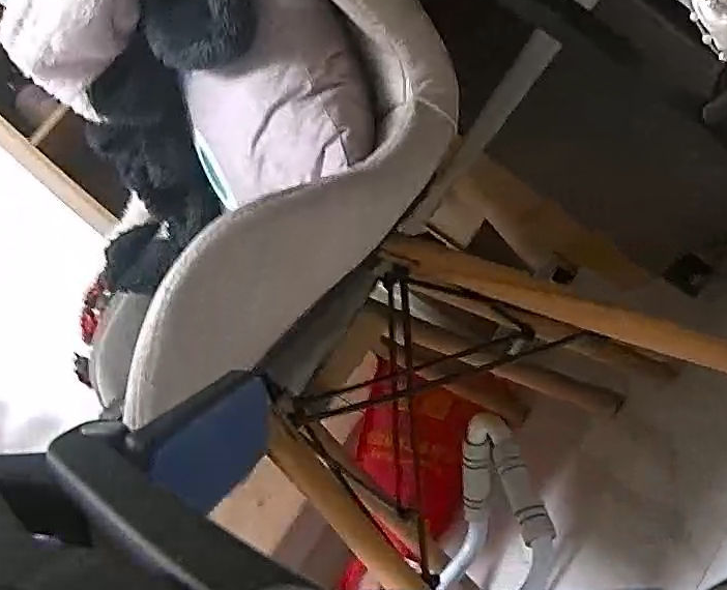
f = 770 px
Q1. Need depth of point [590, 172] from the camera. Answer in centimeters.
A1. It's 82.4 centimeters away.

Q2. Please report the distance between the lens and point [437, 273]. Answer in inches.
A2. Somewhere near 23.4 inches.

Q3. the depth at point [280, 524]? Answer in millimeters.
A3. It's 1460 millimeters away.

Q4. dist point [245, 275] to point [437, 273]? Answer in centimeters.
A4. 17.0 centimeters or so.

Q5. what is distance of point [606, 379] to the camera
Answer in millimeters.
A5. Somewhere near 1045 millimeters.

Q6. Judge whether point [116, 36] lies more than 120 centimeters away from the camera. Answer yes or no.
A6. no

